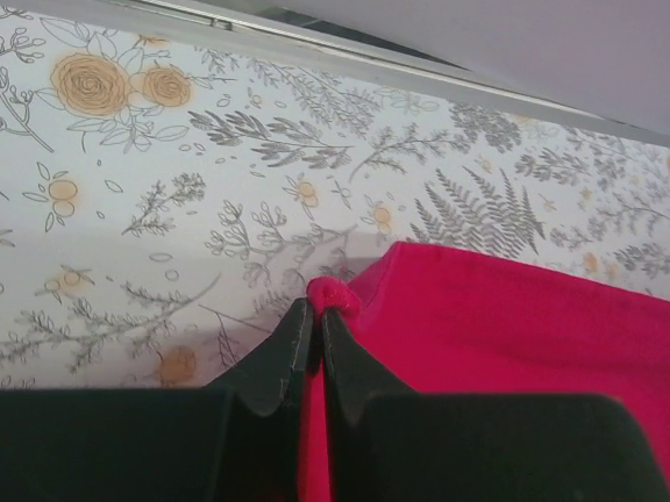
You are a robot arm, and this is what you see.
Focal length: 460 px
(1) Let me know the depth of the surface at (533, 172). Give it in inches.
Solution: ~16.3 in
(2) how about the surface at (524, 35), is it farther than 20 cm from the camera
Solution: yes
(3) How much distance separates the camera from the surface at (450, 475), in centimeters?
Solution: ~3.0 cm
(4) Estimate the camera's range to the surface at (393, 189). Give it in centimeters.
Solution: ~33.1 cm
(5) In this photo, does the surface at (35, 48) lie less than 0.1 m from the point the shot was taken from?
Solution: no
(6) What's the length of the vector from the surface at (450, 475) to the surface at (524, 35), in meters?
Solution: ~0.448 m
